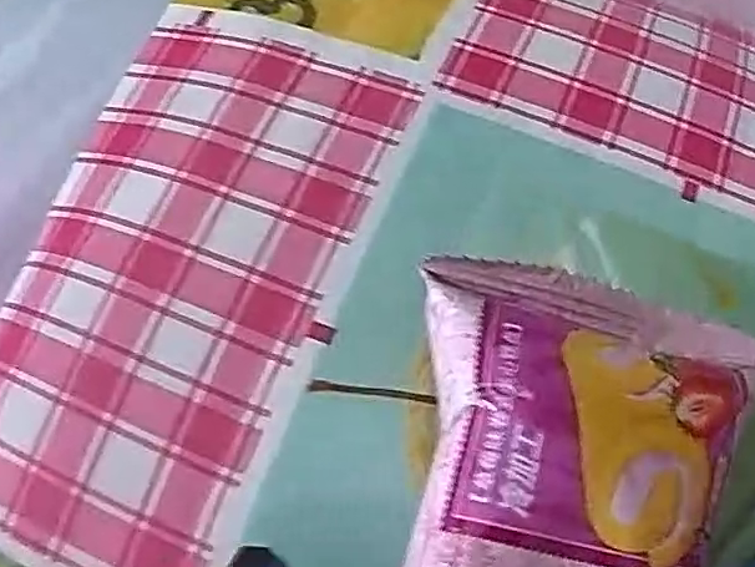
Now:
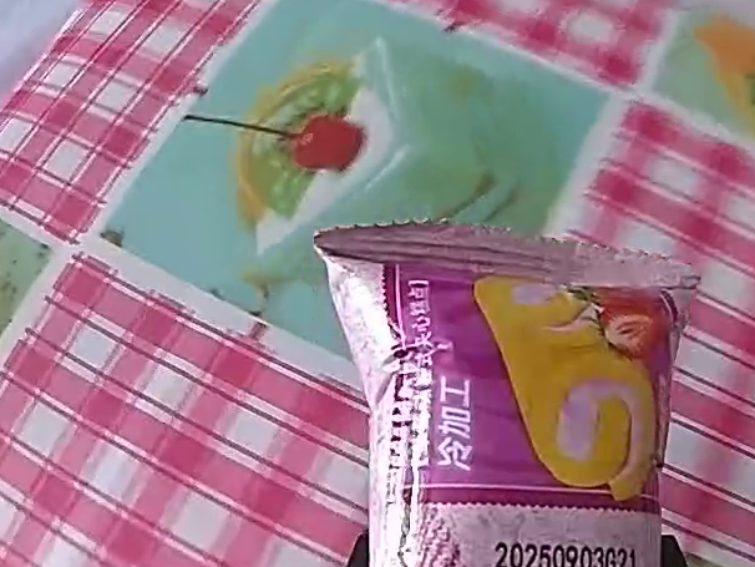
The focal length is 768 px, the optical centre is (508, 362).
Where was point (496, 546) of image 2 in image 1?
moved
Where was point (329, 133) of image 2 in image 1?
hidden
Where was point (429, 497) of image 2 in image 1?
moved
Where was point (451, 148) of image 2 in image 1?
hidden
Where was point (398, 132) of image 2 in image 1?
hidden
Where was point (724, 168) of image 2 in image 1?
out of view
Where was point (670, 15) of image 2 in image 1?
out of view
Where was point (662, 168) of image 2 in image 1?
out of view
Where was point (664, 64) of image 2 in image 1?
out of view
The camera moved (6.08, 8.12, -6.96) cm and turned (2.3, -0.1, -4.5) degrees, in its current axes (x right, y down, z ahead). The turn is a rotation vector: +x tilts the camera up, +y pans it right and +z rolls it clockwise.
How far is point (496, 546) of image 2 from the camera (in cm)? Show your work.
Same point in image 1: it moved, so can't triangulate
Depth by eye ≈ 9.1 cm
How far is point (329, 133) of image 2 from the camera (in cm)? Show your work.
Same point in image 1: hidden, so can't triangulate
Depth by eye ≈ 21.6 cm
